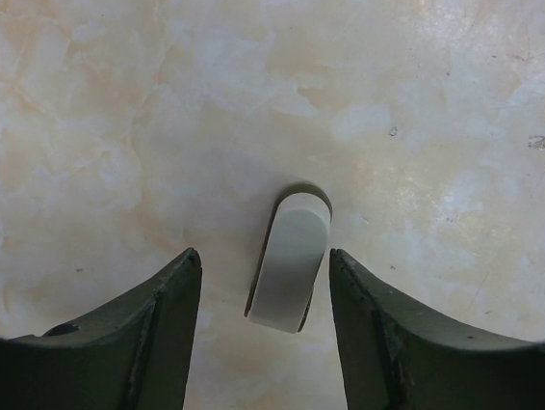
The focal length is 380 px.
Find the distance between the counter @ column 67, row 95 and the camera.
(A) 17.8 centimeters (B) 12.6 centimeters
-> (A) 17.8 centimeters
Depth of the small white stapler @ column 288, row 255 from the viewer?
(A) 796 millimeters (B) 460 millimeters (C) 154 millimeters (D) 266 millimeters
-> (C) 154 millimeters
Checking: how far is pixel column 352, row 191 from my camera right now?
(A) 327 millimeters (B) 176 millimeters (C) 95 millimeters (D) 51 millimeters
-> (B) 176 millimeters
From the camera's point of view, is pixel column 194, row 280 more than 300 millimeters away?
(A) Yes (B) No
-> (B) No
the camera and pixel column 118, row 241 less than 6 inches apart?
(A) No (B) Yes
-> (A) No
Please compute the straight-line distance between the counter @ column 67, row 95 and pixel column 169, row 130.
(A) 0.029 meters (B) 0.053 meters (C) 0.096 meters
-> (B) 0.053 meters
